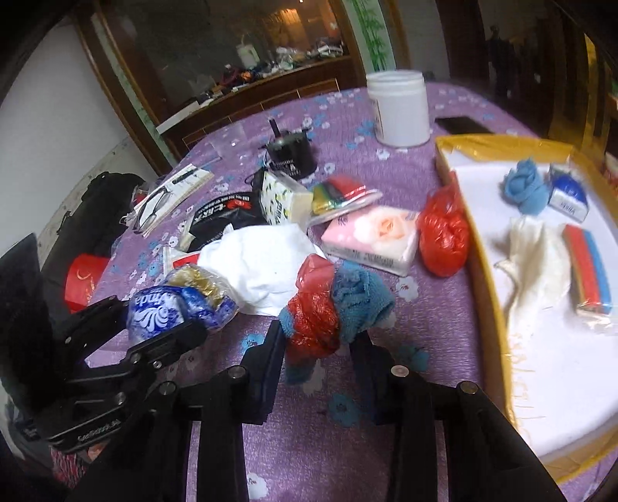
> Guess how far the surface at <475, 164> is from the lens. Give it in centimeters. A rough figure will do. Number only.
22
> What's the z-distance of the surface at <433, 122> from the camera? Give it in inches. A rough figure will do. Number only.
13
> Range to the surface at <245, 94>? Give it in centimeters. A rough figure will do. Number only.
94
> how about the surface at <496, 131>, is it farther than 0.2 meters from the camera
Yes
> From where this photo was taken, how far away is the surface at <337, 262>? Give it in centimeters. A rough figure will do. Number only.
20
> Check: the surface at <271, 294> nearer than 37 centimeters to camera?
Yes
